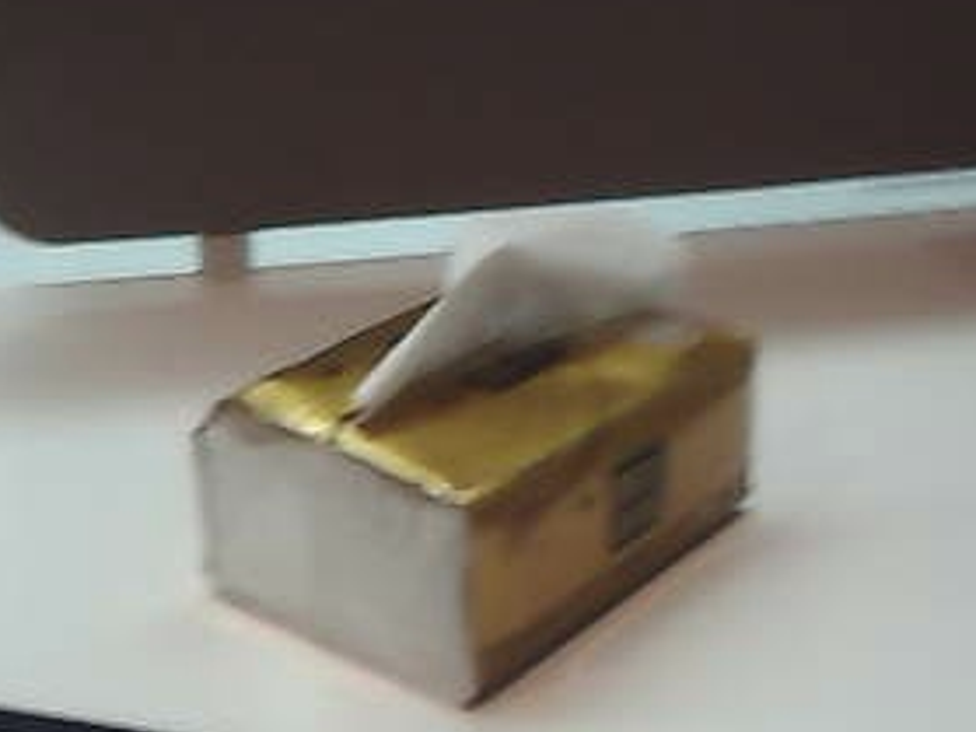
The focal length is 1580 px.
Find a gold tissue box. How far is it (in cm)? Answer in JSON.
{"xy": [439, 537], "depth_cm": 38.4}
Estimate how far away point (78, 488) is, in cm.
51.3
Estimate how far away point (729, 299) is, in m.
0.642
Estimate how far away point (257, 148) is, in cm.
65.0
